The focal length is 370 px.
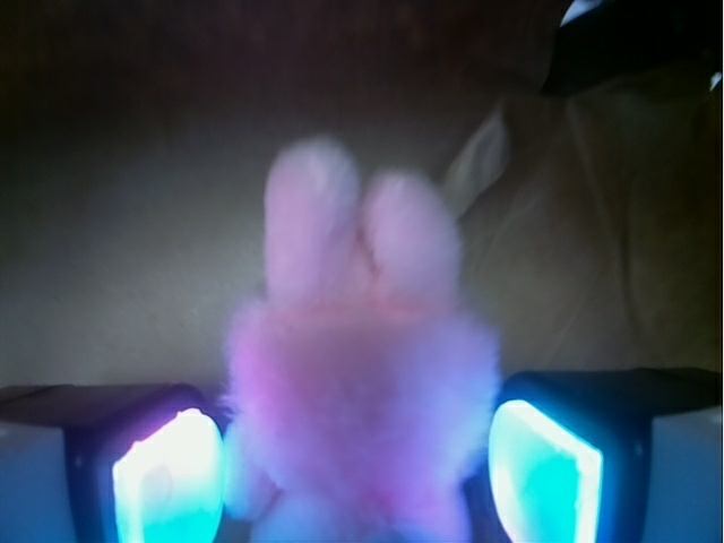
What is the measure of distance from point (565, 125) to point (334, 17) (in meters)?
0.059

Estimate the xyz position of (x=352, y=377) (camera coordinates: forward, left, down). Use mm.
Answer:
(66, -2, 18)

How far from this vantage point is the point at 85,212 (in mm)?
76

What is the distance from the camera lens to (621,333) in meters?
0.085

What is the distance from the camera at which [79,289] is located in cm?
7.4

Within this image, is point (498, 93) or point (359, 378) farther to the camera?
point (498, 93)

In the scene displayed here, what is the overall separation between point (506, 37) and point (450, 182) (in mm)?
36

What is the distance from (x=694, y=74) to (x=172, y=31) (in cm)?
10.5

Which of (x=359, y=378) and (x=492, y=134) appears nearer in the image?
(x=359, y=378)

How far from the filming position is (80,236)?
2.98 inches

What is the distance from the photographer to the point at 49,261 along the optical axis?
0.074 m

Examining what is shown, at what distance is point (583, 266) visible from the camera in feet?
0.280

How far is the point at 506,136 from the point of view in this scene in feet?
0.284

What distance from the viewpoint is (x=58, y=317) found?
7.3 cm

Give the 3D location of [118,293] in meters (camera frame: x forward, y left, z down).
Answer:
(0.075, 0.047, 0.004)

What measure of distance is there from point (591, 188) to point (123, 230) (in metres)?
0.107

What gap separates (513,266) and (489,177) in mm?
21

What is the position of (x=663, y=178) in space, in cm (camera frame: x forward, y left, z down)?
(7.7, -7.1, -2.2)

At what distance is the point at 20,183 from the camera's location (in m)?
0.074

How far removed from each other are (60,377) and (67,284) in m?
0.019
